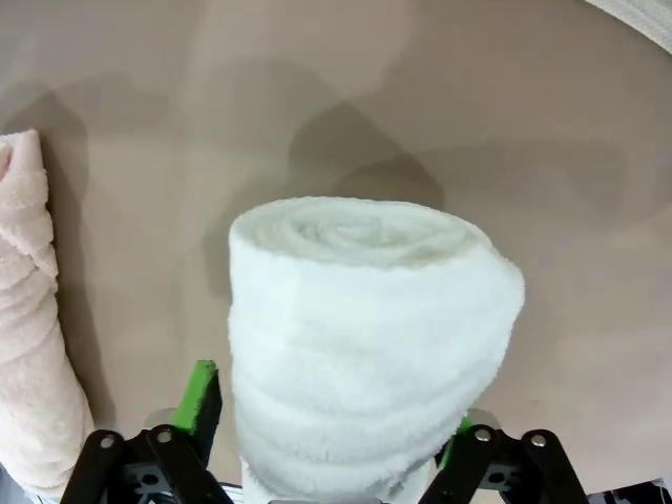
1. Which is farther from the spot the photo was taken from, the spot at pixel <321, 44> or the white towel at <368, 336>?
spot at pixel <321, 44>
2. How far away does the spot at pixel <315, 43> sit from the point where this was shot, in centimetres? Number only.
11.2
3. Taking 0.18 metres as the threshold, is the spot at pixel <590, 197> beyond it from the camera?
no
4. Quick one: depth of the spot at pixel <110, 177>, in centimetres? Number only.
13.9
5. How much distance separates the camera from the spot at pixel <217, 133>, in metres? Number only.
0.128
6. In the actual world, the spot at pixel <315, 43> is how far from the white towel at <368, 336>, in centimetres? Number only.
9.5
